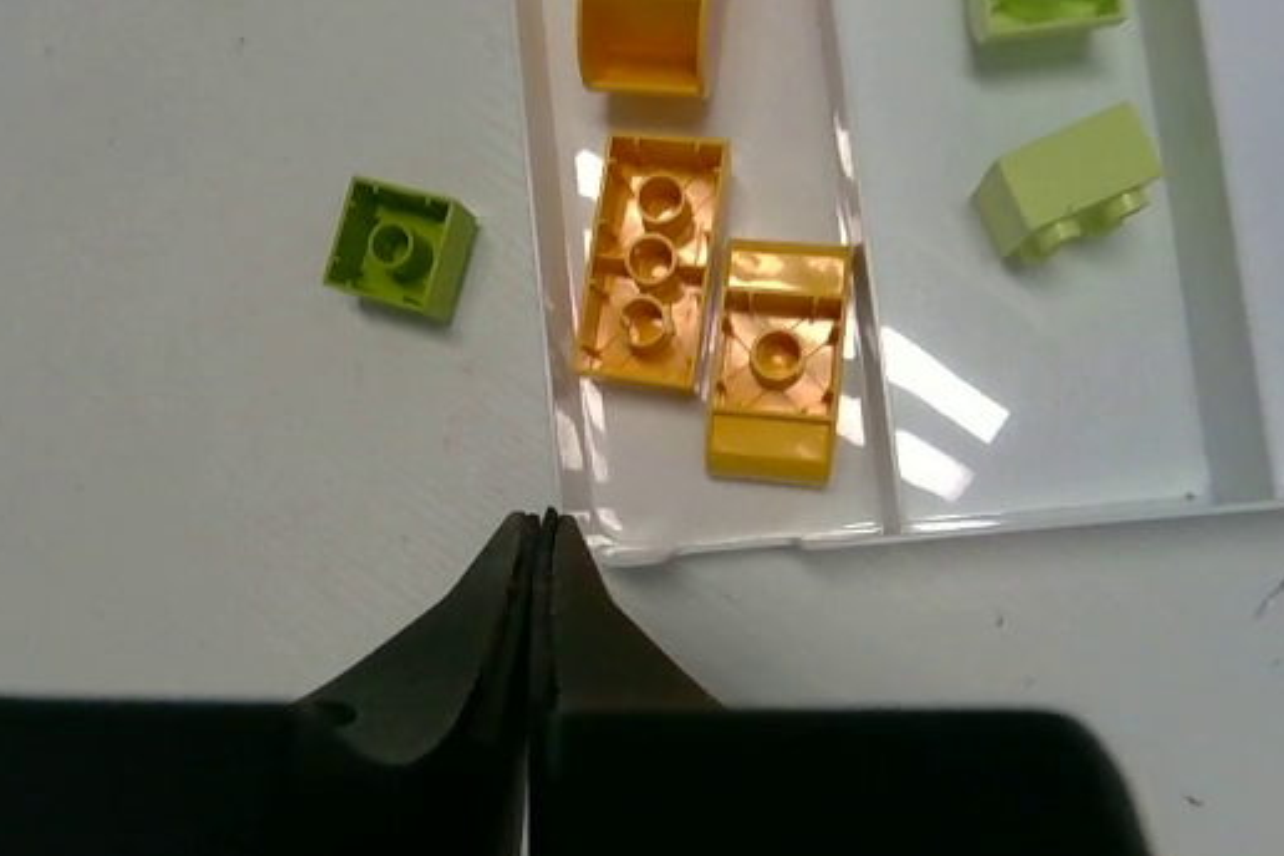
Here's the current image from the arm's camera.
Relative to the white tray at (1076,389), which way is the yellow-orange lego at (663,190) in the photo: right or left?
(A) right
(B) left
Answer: B
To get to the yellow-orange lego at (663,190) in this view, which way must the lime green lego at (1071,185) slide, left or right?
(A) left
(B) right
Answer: A
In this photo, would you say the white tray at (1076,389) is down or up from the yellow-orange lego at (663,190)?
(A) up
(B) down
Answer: B
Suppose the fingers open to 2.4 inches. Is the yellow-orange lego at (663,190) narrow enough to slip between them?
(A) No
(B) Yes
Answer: B
